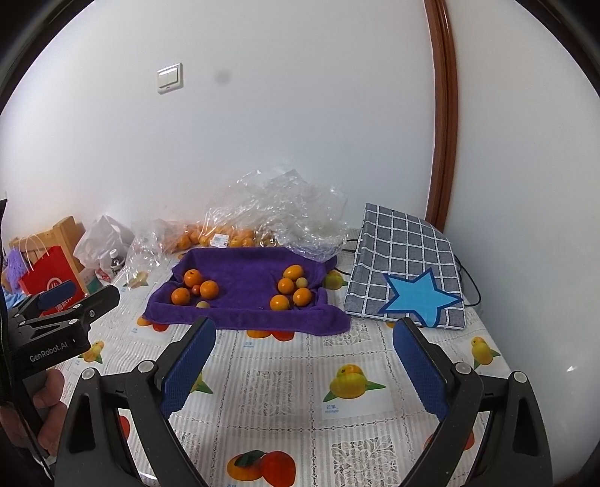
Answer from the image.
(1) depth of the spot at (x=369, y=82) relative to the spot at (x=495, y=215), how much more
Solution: The spot at (x=369, y=82) is farther by 88 mm.
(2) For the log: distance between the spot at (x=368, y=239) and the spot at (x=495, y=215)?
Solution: Close to 328 mm.
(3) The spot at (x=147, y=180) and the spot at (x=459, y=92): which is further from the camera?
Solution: The spot at (x=147, y=180), by depth.
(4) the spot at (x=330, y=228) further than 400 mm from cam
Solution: yep
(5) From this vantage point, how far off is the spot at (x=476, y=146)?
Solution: I'd say 423 mm.
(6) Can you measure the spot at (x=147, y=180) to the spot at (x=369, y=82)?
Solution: 752 mm or so.
